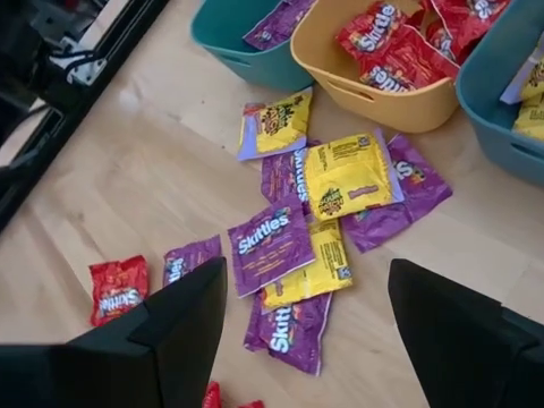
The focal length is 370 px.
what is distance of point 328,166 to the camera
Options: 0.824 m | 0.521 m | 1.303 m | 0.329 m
0.329 m
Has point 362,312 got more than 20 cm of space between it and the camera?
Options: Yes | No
Yes
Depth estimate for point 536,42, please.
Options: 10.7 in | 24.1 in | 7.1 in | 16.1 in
10.7 in
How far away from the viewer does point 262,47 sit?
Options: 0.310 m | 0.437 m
0.437 m
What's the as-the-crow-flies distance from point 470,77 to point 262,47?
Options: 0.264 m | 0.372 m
0.264 m
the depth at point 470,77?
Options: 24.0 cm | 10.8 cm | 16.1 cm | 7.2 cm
24.0 cm
